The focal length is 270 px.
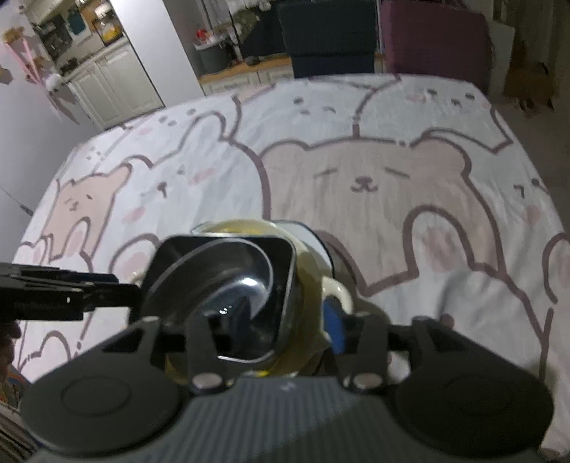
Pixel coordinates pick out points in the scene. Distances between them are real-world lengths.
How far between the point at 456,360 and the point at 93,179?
723 millimetres

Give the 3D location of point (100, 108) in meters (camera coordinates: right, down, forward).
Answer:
(-1.947, -1.322, 2.163)

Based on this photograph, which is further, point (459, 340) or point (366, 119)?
point (366, 119)

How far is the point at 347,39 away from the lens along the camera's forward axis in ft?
2.946

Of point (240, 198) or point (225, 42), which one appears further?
point (225, 42)

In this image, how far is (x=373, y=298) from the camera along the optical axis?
0.863 feet

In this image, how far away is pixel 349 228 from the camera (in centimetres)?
31.5

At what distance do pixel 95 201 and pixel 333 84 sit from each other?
565 mm

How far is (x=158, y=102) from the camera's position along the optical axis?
217.5cm

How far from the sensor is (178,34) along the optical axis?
1583mm

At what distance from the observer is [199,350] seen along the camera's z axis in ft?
0.225

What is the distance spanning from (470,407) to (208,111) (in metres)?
0.636

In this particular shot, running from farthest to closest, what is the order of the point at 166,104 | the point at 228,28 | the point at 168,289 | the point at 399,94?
the point at 166,104 → the point at 228,28 → the point at 399,94 → the point at 168,289

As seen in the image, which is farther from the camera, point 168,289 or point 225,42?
point 225,42

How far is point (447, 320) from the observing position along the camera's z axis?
229mm

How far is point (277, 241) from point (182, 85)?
2.391 meters

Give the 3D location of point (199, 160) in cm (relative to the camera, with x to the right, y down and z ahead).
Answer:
(-15.1, -12.7, 45.3)

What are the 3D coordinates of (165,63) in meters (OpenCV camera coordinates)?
(-0.999, -1.421, 1.796)

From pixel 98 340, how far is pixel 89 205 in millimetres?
321

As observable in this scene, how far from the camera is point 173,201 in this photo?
1.344 feet

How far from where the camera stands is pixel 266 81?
196.8 cm

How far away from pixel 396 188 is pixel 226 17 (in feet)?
8.028

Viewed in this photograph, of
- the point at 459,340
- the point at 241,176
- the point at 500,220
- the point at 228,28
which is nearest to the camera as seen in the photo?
the point at 459,340
